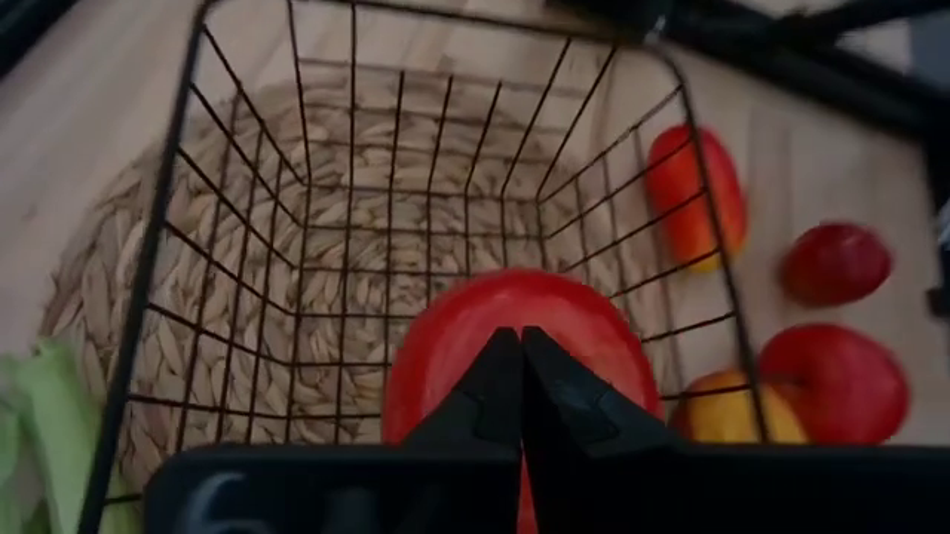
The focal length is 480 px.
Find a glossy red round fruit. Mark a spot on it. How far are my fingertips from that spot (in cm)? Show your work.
Where the fingertips would meet: pixel (523, 355), depth ≈ 11.0 cm
Glossy red round fruit: pixel (836, 264), depth ≈ 34.4 cm
Forward = object depth − fingertip depth = 34.4 − 11.0 = 23.4 cm
Right of the fingertips ≈ 24.9 cm
Down from the fingertips ≈ -2.4 cm
Straight-line distance = √(forward² + right² + down²) = √(23.4² + 24.9² + (-2.4)²) = 34.3 cm
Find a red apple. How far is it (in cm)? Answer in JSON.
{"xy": [829, 368], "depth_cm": 28.5}
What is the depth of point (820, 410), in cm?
28.4
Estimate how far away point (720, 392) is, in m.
0.26
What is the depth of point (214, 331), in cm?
26.9
